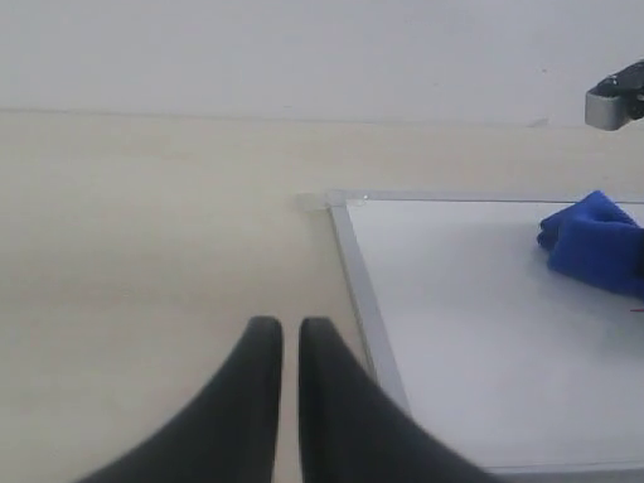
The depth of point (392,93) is 69 cm.
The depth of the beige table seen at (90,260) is 44 cm.
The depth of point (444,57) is 67 cm.
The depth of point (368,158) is 62 cm.
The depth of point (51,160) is 55 cm.
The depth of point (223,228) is 49 cm.
